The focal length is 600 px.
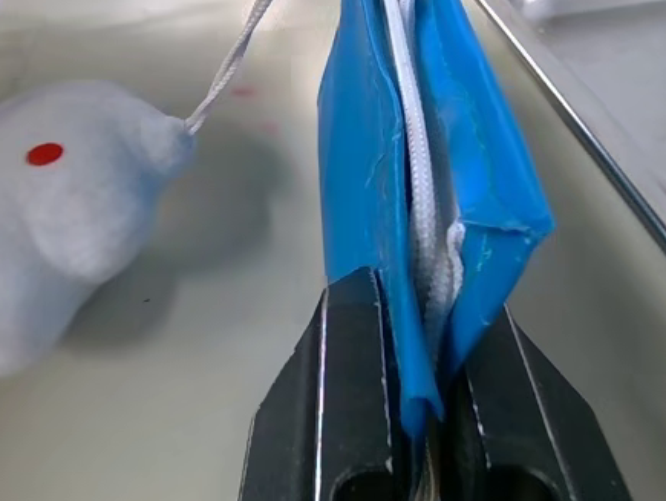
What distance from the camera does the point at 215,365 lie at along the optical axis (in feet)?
0.501

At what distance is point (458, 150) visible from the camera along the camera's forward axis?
74 millimetres

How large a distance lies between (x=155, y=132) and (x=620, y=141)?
0.427 ft

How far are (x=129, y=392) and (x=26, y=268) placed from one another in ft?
0.128

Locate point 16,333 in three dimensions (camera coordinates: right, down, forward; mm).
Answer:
(-70, 18, 133)

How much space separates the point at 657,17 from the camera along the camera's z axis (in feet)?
0.868

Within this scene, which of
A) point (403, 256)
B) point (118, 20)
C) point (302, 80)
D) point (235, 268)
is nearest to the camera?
point (403, 256)

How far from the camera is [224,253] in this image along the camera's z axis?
17.9 centimetres

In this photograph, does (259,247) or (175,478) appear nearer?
(175,478)

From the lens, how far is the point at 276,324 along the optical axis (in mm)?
160

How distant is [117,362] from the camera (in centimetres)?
15.6

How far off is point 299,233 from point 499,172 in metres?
0.120

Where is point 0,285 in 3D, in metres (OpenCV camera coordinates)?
(-0.072, 0.008, 0.131)

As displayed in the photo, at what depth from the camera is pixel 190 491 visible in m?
0.131

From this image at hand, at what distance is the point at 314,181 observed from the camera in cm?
19.7

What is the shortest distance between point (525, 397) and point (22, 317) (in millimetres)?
112

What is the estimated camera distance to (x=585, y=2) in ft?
0.878

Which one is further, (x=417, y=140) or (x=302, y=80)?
(x=302, y=80)

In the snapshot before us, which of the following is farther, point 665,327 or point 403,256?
point 665,327

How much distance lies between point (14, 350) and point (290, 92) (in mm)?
144

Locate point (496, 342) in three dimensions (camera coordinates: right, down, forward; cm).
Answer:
(2.0, 1.1, 7.4)

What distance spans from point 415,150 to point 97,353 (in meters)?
0.114

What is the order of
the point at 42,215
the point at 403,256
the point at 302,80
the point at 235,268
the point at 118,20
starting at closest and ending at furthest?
the point at 403,256 < the point at 42,215 < the point at 235,268 < the point at 302,80 < the point at 118,20
